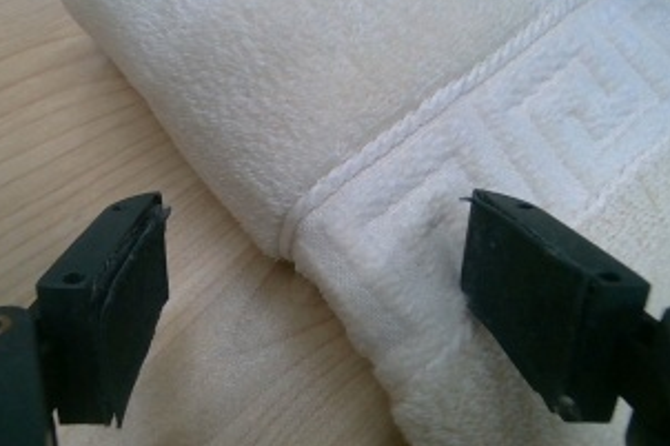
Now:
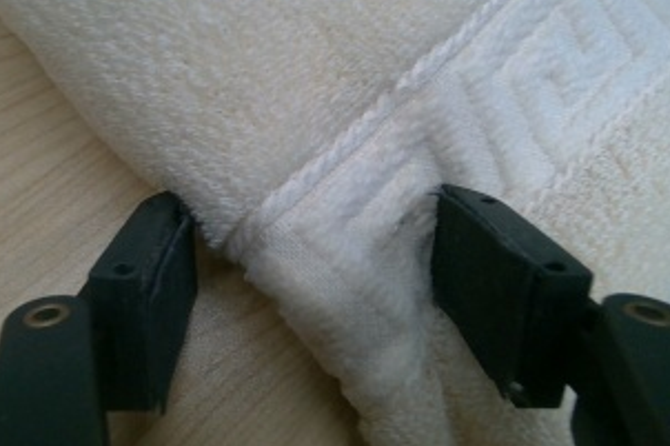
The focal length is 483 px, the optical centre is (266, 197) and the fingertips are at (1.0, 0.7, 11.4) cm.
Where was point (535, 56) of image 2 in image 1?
[555, 96]
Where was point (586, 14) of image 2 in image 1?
[606, 64]
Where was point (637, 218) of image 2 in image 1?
[664, 248]
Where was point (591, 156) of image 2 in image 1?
[623, 185]
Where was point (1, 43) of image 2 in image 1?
[127, 111]
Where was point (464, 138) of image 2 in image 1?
[488, 157]
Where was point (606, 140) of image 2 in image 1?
[636, 172]
